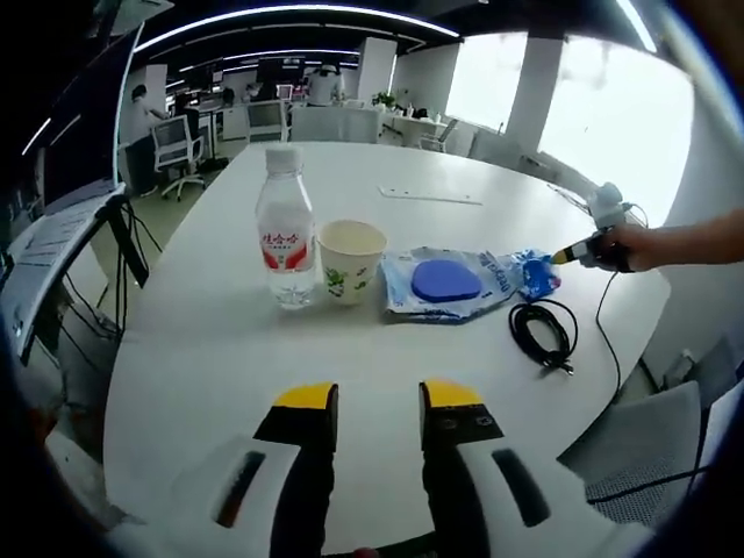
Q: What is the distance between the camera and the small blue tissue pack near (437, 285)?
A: About 32.0 cm
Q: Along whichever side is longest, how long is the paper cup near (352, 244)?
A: About 9.0 cm
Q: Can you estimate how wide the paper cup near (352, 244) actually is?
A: About 6.0 cm
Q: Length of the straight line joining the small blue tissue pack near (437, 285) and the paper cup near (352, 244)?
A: About 12.5 cm
